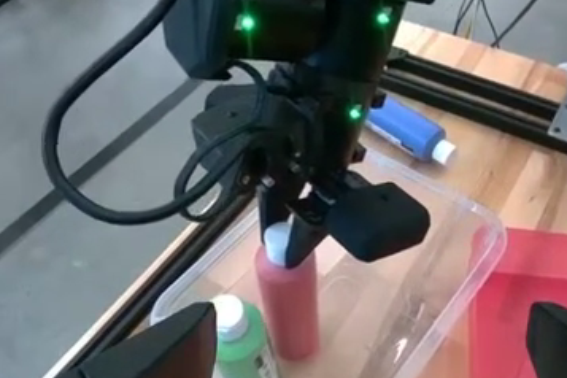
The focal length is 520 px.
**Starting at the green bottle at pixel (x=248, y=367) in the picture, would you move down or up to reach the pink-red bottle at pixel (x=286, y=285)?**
Up.

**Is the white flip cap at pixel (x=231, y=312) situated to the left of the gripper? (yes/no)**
Yes.

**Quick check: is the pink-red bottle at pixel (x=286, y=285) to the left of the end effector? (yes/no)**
Yes.

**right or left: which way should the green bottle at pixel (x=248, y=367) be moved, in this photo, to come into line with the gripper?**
Right.

